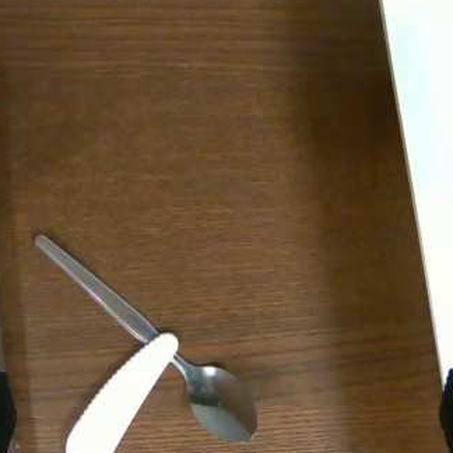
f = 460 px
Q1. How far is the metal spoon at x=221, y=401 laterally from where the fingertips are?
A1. Left by 0.4 centimetres

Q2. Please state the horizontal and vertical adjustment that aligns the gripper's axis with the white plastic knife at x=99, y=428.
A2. Left by 6.2 centimetres; down by 10.7 centimetres

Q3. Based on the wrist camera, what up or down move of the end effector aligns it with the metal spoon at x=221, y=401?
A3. Down by 9.2 centimetres

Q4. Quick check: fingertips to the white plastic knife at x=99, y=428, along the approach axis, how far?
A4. 8.3 centimetres

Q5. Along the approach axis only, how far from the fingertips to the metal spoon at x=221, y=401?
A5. 8.5 centimetres

